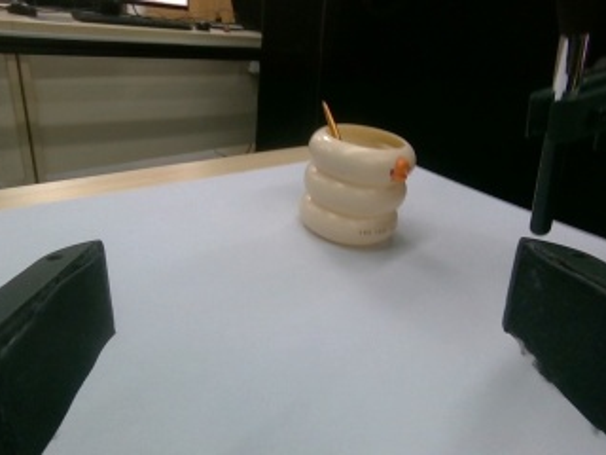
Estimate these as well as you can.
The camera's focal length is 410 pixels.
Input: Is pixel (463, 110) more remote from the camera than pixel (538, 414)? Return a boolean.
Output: true
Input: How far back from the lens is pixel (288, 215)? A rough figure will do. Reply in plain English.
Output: The estimated depth of pixel (288, 215) from the camera is 45 centimetres.
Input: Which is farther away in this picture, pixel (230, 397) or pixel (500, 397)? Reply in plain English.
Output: Measured from the camera, the farther of pixel (230, 397) and pixel (500, 397) is pixel (500, 397).
